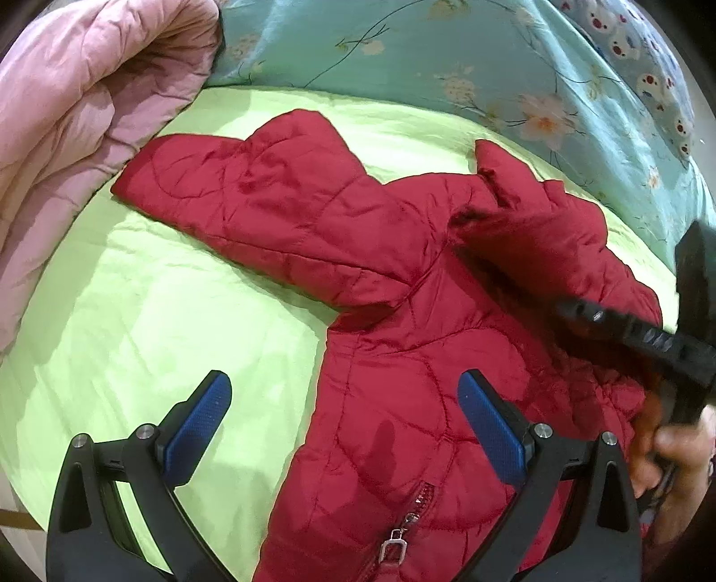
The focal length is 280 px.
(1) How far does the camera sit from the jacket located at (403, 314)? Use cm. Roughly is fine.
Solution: roughly 19 cm
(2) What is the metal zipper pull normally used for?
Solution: It is used to slide a zipper open or closed.
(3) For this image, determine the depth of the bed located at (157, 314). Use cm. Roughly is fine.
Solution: roughly 21 cm
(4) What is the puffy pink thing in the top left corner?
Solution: A quilt or comforter
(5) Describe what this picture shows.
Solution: A red quilted jacket is spread out on a light green sheet, with a gripper's two blue-padded jaws in front and a hand holding another black gripper-like device at the right.
